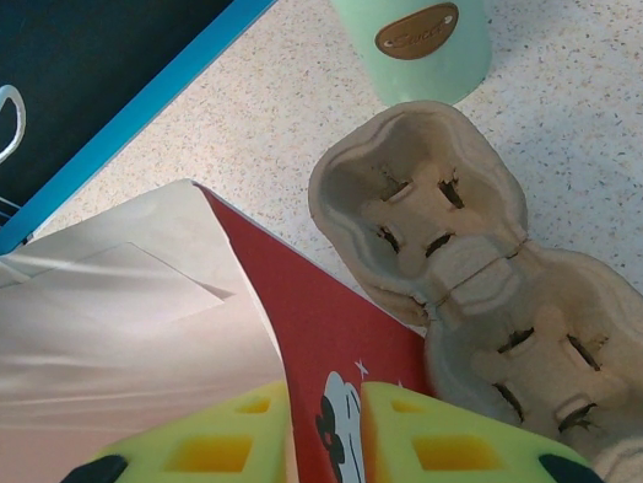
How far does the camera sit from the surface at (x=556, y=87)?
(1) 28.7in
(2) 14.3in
(2) 14.3in
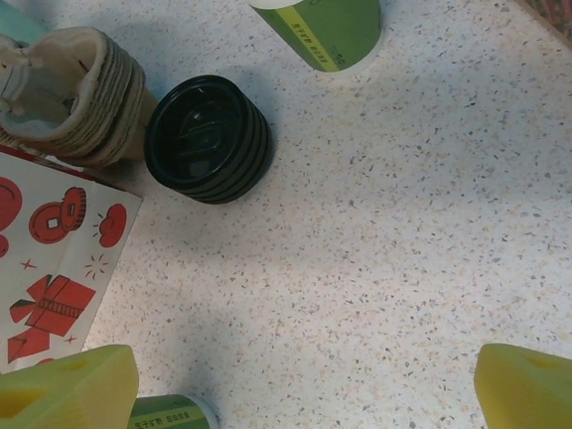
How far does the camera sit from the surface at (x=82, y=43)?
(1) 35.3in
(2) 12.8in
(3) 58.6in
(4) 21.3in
(2) 12.8in
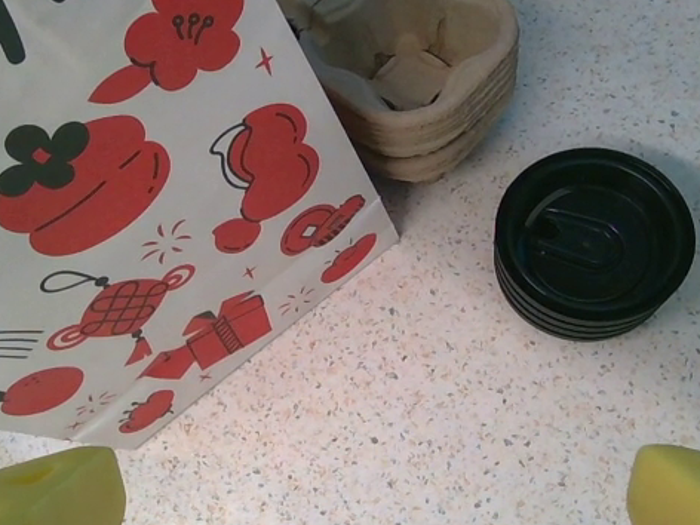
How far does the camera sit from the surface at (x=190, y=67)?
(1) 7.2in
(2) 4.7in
(1) 7.2in
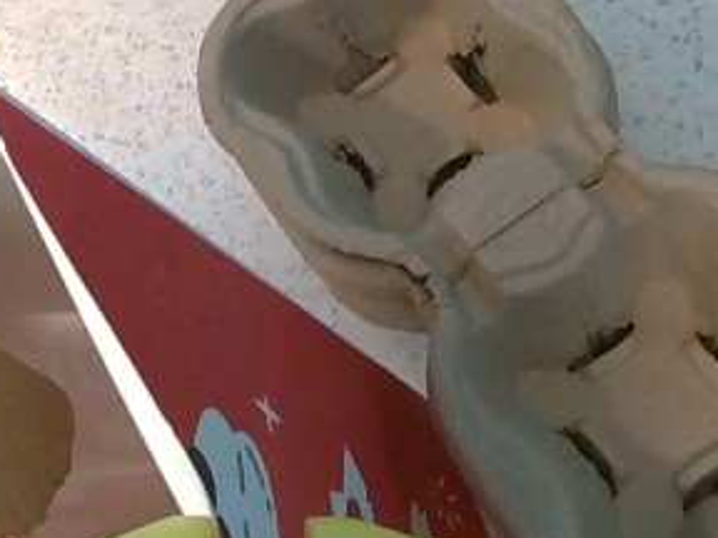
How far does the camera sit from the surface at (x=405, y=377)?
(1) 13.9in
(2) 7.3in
(1) 13.9in
